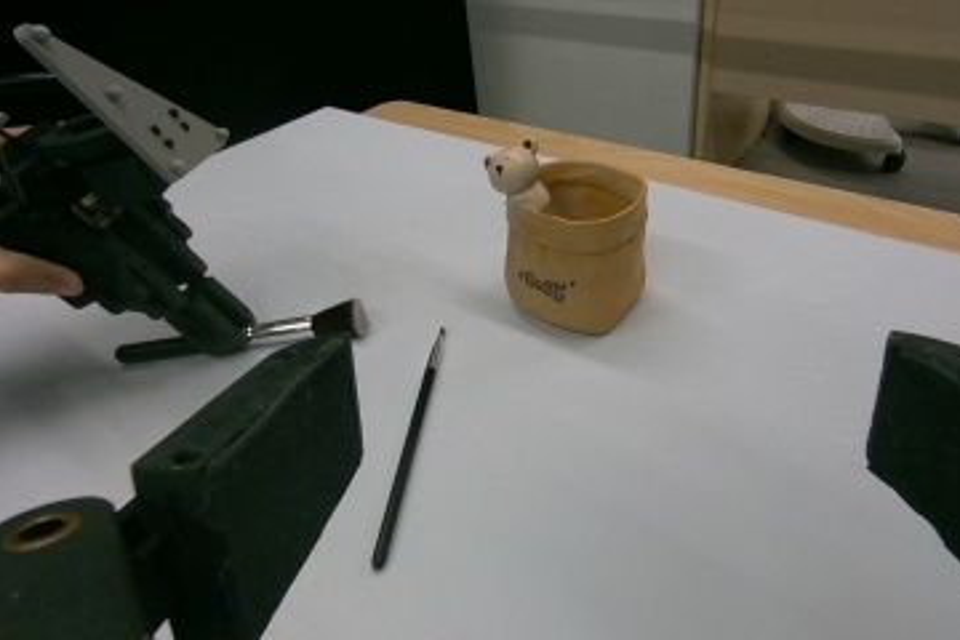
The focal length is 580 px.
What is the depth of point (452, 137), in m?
0.587
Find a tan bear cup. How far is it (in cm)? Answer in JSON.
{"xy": [577, 244], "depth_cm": 29.7}
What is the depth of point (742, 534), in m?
0.236
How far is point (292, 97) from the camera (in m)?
1.430
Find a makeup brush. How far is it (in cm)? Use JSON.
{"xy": [345, 316], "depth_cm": 34.3}
